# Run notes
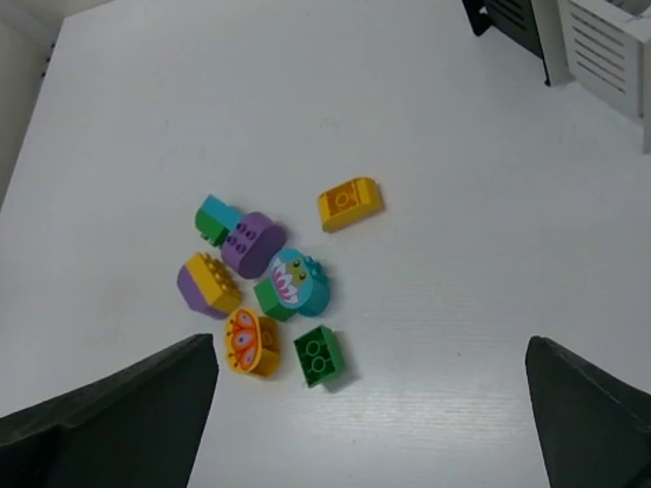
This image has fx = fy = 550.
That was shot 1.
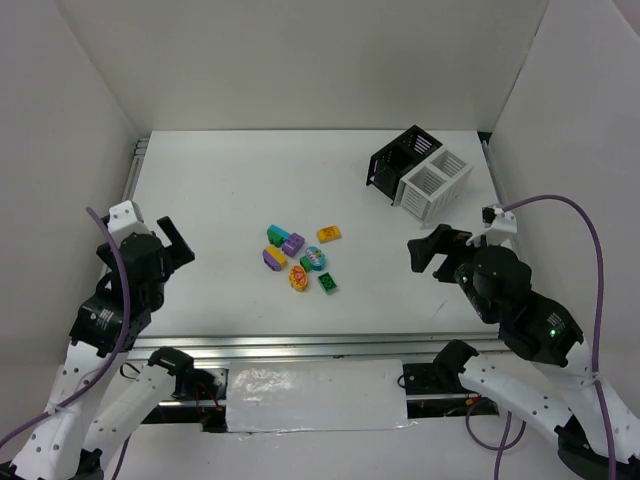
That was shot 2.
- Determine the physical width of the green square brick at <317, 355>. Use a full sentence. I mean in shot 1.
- The span of the green square brick at <317, 355> from edge to edge is 3.9 centimetres.
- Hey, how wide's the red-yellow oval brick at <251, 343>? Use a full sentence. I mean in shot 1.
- The real-world width of the red-yellow oval brick at <251, 343> is close to 4.9 centimetres.
